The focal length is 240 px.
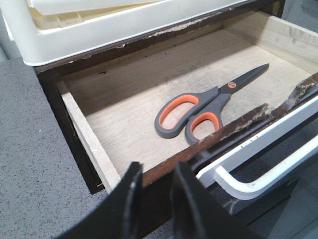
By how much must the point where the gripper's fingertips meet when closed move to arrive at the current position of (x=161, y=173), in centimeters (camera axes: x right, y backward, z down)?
(0.2, -4.5, 0.9)

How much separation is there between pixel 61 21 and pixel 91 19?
2.7 centimetres

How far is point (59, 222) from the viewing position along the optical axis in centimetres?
32.9

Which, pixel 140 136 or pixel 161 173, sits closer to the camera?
pixel 161 173

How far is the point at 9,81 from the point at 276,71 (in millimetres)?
570

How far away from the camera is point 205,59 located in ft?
1.265

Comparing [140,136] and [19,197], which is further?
[19,197]

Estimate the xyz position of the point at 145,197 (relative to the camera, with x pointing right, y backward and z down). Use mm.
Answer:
(-9, -164, 59)

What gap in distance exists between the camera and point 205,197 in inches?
3.20

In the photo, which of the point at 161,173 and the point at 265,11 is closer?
the point at 161,173

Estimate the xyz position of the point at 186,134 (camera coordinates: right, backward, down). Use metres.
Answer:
(0.031, -0.277, 0.028)

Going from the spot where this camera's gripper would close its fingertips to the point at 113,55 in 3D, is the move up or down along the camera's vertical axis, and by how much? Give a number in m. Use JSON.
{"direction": "up", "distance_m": 0.088}

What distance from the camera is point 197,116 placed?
0.970 ft

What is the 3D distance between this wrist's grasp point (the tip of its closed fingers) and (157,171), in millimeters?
47

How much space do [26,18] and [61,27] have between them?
0.029 m

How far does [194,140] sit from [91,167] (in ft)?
0.468

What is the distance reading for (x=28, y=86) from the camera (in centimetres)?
56.6

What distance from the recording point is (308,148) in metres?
0.202

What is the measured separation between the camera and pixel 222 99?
1.046ft

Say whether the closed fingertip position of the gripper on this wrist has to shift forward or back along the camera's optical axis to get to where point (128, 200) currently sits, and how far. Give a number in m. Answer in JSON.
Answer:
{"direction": "back", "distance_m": 0.039}

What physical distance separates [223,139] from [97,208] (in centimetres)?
12.9

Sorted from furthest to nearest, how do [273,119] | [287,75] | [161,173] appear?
[287,75] > [273,119] > [161,173]

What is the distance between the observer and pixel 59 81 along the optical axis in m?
0.243

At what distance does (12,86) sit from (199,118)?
0.478 meters

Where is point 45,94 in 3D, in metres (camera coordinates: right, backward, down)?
(-0.109, -0.234, -0.014)

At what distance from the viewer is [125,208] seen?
0.073 meters

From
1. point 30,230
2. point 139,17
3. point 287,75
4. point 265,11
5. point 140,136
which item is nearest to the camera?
point 139,17
